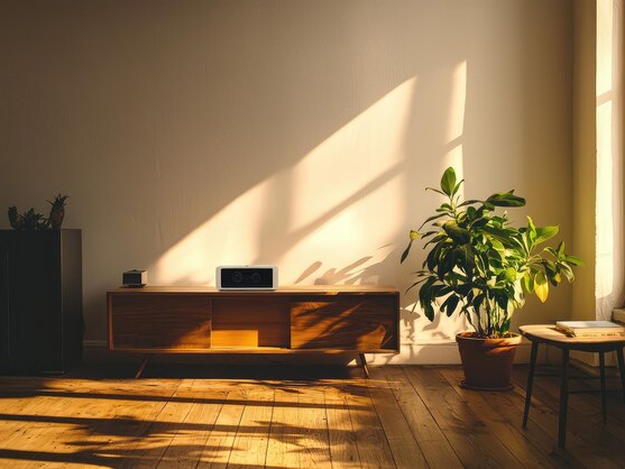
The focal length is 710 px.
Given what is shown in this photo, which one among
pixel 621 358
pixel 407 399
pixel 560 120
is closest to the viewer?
pixel 621 358

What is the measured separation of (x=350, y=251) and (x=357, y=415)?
1315 mm

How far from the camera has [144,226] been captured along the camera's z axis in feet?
14.4

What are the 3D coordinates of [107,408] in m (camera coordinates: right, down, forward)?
(-0.98, 0.83, 3.38)

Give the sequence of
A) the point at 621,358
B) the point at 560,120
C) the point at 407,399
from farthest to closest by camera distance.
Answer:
the point at 560,120 → the point at 407,399 → the point at 621,358

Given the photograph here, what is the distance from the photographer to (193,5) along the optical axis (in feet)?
14.3

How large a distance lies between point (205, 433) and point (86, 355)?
1.70 m

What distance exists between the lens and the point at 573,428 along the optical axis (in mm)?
3037

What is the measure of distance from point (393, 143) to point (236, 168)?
977mm

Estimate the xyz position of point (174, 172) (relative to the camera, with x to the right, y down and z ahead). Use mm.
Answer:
(-854, -385, 4394)

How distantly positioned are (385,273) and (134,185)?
1643 millimetres

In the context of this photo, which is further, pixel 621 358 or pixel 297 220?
pixel 297 220

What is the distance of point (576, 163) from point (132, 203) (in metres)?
2.69

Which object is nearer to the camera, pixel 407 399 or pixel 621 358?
pixel 621 358

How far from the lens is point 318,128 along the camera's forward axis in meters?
4.36

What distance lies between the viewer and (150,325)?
13.2 ft

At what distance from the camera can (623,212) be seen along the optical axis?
386cm

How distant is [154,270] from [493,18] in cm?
258

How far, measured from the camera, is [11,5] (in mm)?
4391

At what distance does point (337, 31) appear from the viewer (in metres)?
4.36

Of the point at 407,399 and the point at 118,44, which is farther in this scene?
the point at 118,44

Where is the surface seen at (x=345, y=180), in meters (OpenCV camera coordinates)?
(0.20, -0.33, 4.37)

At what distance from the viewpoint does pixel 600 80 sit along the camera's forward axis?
391 cm
